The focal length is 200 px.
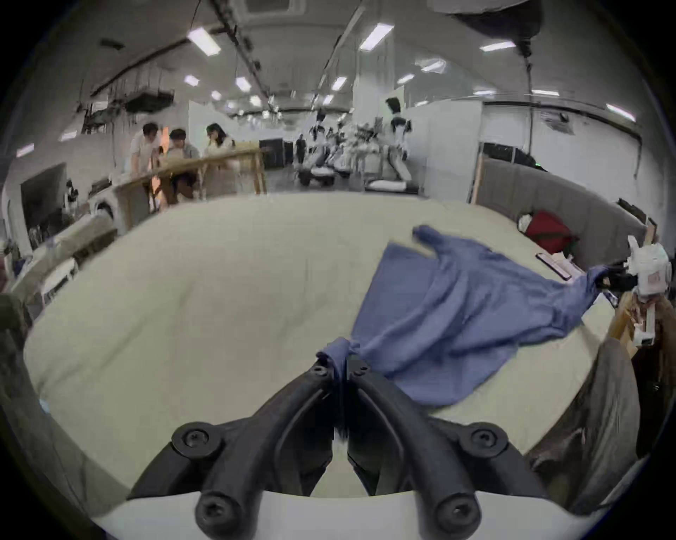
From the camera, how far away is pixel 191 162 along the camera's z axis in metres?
1.306

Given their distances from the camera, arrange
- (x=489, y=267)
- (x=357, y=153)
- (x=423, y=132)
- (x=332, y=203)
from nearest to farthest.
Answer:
(x=489, y=267), (x=332, y=203), (x=423, y=132), (x=357, y=153)

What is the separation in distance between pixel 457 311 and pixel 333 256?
243 mm

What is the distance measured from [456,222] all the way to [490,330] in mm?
566

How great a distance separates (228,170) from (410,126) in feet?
7.752

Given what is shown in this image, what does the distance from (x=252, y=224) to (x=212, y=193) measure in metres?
2.103

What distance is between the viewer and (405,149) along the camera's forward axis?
7.584ft

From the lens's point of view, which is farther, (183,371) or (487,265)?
(487,265)

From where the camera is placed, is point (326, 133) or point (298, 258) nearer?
point (298, 258)

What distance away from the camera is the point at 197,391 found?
0.142 m

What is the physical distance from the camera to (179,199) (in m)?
1.890

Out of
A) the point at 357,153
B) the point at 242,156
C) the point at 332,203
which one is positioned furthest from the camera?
the point at 357,153

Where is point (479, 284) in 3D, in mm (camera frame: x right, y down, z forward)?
(254, 25, 302)

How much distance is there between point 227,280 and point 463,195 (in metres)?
3.152

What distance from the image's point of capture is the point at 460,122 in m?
2.011

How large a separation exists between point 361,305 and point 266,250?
0.241 metres

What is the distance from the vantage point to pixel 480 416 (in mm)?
126

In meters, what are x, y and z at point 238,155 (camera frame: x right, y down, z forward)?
(-0.877, -1.017, 1.431)

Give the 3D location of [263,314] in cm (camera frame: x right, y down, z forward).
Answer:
(-9.7, 5.7, 24.5)

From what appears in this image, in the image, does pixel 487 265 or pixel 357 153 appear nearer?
pixel 487 265

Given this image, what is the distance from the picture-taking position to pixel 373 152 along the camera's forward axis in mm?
3411

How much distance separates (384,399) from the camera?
68 millimetres

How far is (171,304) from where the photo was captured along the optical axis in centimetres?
24.0
